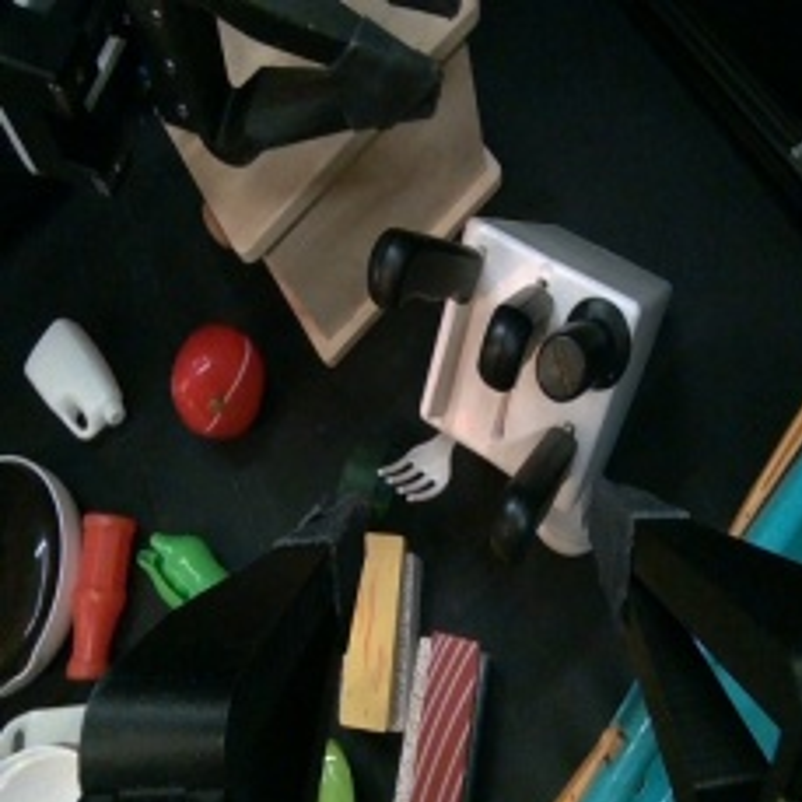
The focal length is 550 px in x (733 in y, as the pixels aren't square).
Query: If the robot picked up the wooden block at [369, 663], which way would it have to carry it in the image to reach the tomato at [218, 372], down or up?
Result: Up
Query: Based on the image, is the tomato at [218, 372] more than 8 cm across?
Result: Nope
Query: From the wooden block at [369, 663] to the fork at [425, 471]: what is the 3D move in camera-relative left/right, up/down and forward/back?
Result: Right 2.7 cm; up 7.2 cm; forward 2.8 cm
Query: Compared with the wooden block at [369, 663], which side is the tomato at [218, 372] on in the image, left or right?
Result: Left
